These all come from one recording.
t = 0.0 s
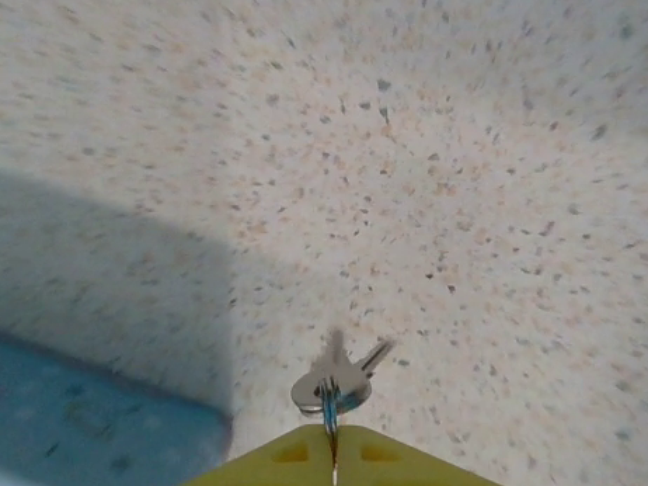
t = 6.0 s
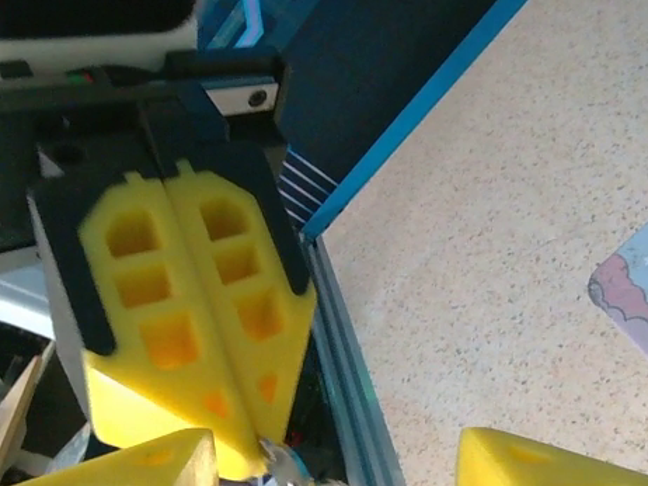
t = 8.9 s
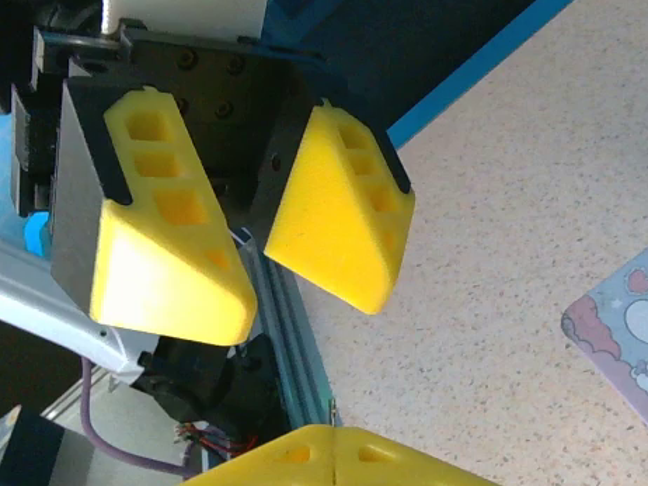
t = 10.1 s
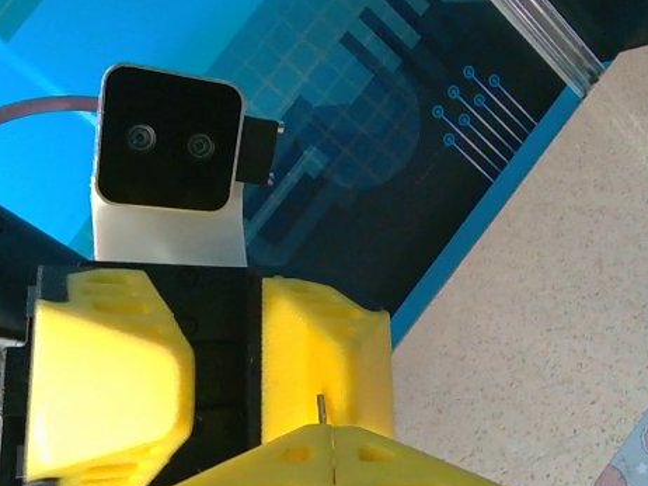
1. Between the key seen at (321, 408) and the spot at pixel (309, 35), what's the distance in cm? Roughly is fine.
69 cm.
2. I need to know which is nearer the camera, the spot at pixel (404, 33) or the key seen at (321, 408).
The key seen at (321, 408).
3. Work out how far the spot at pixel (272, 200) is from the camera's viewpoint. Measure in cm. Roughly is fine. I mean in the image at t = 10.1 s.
74 cm.
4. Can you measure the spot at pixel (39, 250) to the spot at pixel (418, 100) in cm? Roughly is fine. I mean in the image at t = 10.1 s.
64 cm.
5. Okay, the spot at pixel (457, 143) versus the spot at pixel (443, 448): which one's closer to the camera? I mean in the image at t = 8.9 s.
The spot at pixel (443, 448).
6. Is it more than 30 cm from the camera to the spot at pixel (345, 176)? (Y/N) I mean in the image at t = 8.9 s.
N.
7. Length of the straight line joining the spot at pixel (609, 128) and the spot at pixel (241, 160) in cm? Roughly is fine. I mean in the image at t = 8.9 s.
43 cm.
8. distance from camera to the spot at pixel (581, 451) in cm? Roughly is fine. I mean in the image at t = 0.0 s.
19 cm.
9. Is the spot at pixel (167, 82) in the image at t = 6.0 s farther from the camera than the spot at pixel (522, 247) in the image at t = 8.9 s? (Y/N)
N.
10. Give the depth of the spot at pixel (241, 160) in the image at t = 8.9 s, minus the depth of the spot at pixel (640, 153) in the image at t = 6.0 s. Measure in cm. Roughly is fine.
-20 cm.
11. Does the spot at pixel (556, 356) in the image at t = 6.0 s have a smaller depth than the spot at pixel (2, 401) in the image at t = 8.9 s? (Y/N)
Y.
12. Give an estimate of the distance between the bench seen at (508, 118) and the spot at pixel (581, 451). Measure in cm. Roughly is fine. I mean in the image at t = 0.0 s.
12 cm.
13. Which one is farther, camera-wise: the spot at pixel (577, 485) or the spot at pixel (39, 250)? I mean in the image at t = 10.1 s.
The spot at pixel (577, 485).
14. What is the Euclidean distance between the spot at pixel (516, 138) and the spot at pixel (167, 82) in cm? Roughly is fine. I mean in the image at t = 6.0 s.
43 cm.
